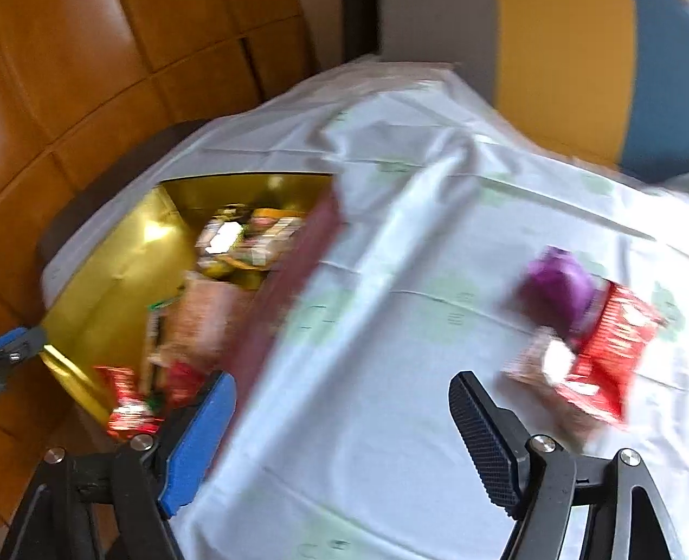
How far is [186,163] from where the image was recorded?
1.744ft

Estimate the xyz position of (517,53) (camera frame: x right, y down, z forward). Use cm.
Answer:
(44.2, -57.8, 62.3)

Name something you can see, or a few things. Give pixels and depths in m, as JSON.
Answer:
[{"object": "tablecloth", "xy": [398, 257], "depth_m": 0.285}, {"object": "red packet", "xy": [610, 350], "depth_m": 0.163}]

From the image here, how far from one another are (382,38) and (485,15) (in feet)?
1.082

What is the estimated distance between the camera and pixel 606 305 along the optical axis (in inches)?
7.17

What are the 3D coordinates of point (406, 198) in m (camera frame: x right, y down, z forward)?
(0.061, -0.081, 0.321)

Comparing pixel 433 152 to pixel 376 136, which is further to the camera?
pixel 376 136

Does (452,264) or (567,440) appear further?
(452,264)

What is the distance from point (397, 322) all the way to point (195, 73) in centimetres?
109.0

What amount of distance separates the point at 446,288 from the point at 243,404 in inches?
6.78

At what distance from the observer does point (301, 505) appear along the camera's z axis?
165 mm

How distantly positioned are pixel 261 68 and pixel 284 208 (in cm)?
107.4

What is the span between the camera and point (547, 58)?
0.580 meters

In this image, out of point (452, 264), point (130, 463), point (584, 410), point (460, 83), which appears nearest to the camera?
point (130, 463)

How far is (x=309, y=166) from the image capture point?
40.6 centimetres

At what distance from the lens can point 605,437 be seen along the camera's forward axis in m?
0.151

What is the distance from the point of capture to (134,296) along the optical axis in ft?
1.059

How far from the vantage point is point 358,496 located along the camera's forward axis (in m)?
0.164
